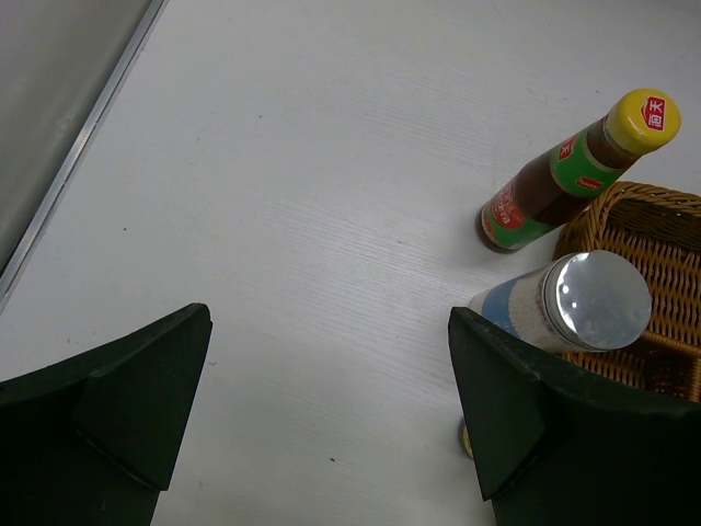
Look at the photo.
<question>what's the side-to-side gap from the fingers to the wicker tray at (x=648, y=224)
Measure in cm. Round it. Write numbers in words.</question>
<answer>right twenty-eight centimetres</answer>
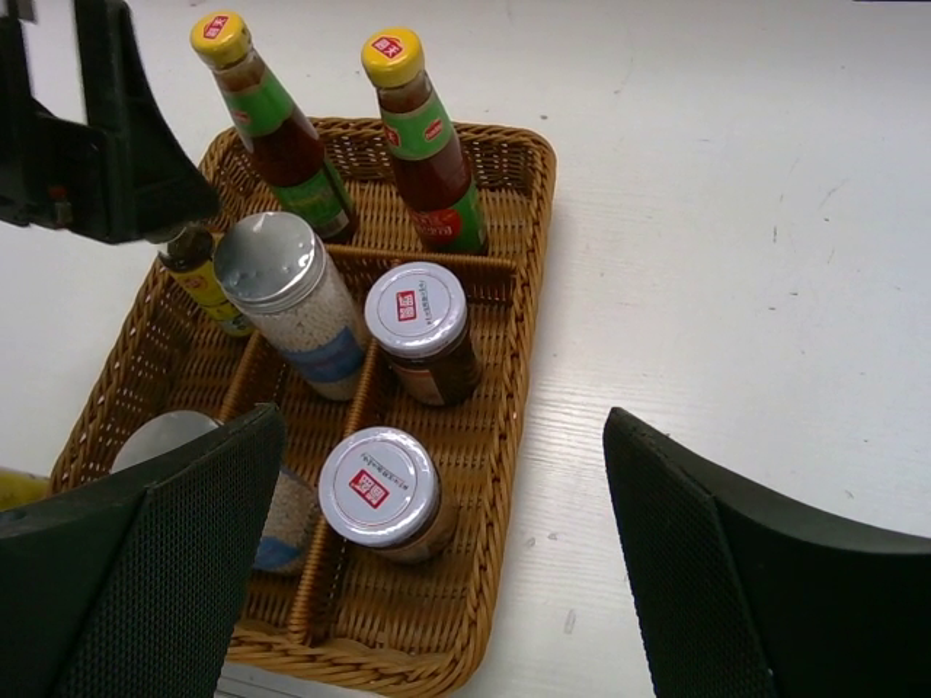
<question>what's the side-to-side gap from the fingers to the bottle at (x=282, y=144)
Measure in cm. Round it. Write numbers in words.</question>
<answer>left twelve centimetres</answer>
